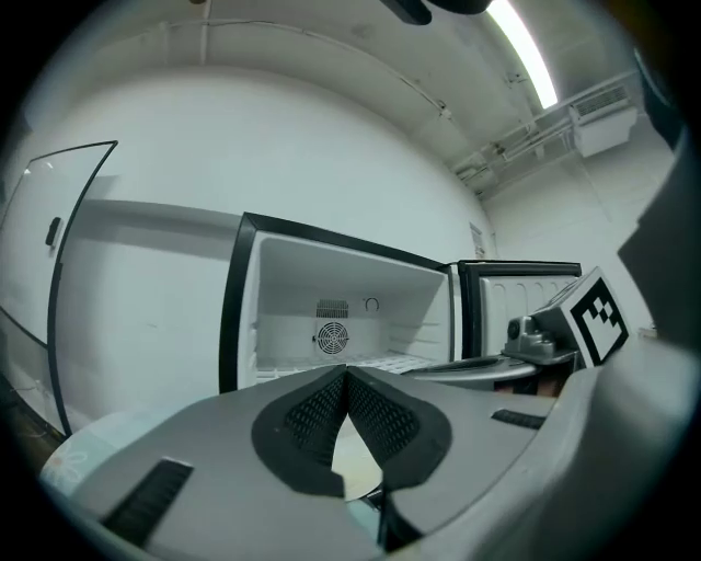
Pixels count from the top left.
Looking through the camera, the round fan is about 395 mm away.
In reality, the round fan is 82 mm wide.
